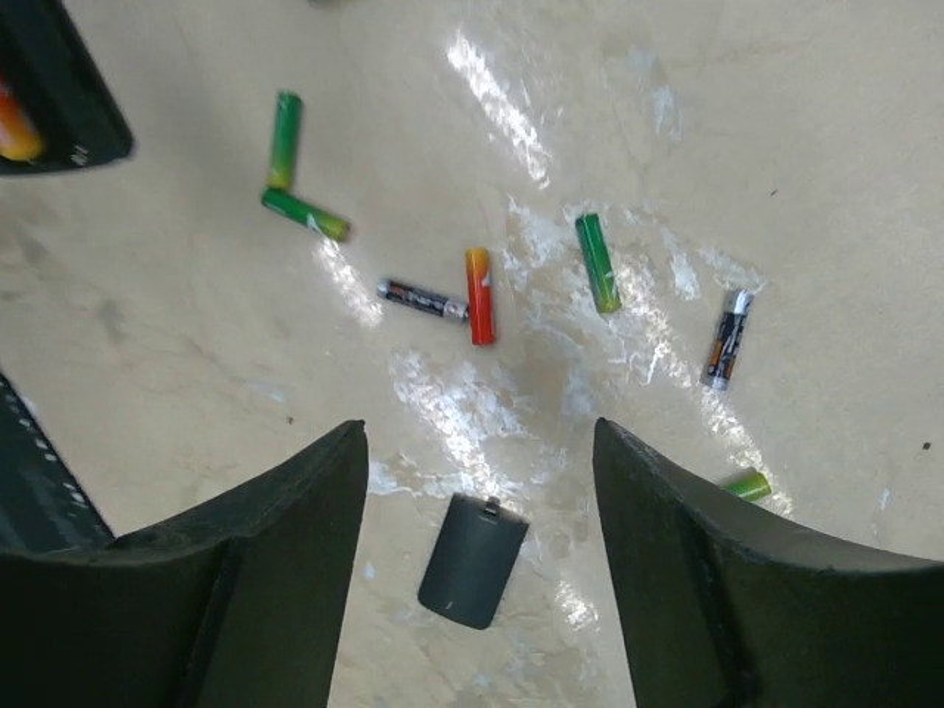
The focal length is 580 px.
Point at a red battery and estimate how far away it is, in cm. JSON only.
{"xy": [477, 257], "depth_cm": 25.7}
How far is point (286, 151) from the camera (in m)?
0.27
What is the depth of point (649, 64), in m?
0.25
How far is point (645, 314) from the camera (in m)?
0.26
